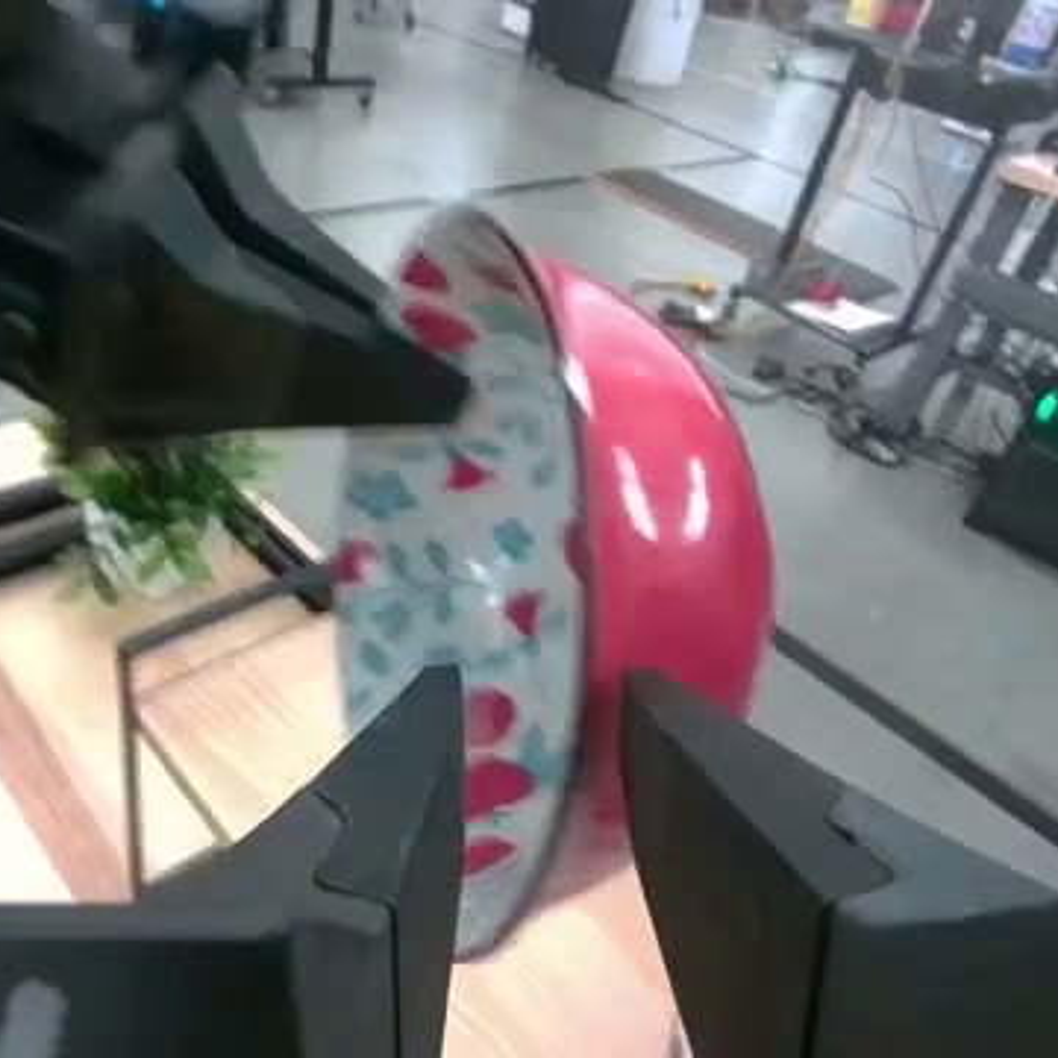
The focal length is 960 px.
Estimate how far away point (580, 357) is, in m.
0.121
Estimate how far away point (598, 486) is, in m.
0.110
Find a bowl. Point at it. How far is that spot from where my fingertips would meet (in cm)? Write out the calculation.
Where the fingertips would meet: pixel (542, 697), depth ≈ 10.9 cm
Bowl: pixel (515, 524), depth ≈ 20.3 cm
Ahead = object depth − fingertip depth = 20.3 − 10.9 = 9.4 cm
Right of the fingertips ≈ 0.3 cm
Down from the fingertips ≈ -2.1 cm
Straight-line distance = √(ahead² + right² + down²) = √(9.4² + 0.3² + (-2.1)²) = 9.6 cm
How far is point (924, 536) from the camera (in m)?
2.621
